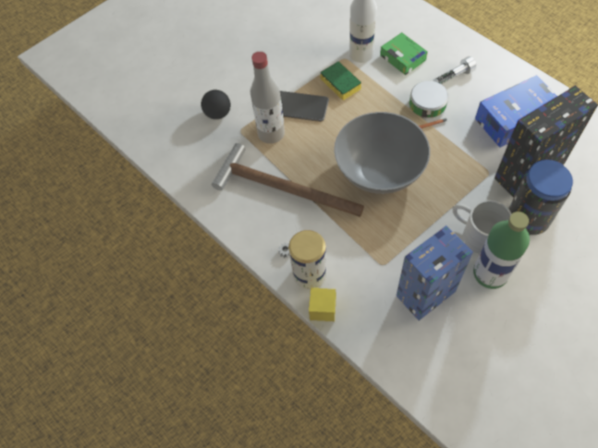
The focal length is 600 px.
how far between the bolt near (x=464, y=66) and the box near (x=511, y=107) About 0.17 m
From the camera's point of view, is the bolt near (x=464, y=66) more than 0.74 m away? Yep
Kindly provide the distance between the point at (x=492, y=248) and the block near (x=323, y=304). About 0.31 m
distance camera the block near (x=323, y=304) About 1.09 m
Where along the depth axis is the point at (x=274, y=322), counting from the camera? About 1.76 m
